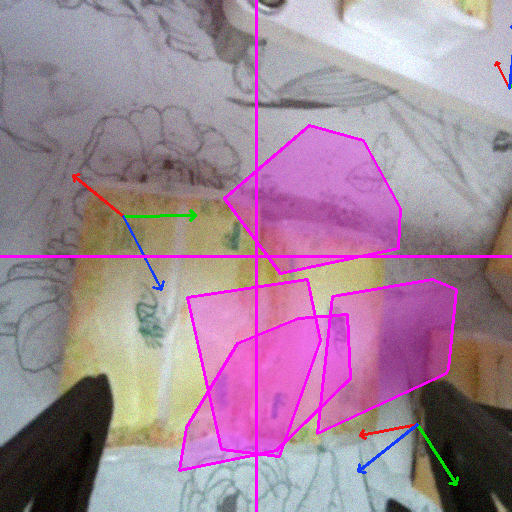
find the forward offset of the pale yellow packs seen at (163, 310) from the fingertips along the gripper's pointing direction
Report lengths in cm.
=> 7.0 centimeters
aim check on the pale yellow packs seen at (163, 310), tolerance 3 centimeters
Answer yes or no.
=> no
